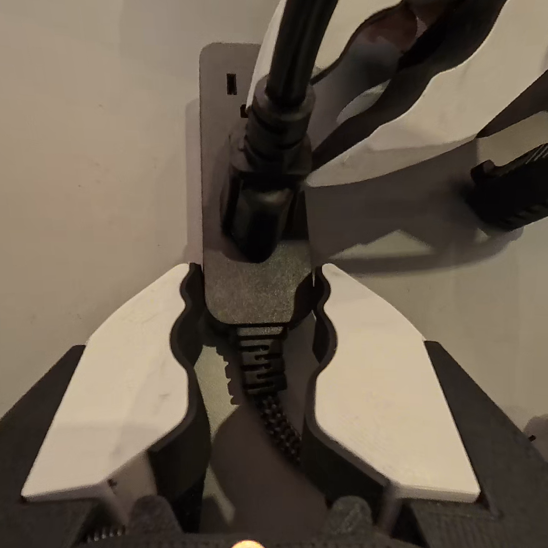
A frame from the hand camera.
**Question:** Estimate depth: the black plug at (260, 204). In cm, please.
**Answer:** 10.9

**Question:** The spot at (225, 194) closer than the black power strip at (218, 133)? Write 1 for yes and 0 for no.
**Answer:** 1

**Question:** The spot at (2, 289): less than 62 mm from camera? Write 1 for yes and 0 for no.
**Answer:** 0

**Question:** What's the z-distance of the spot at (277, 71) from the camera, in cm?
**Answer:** 8.3

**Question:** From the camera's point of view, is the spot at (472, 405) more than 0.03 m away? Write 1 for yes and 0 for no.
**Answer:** 1

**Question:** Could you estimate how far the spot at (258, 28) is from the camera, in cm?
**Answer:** 21.0

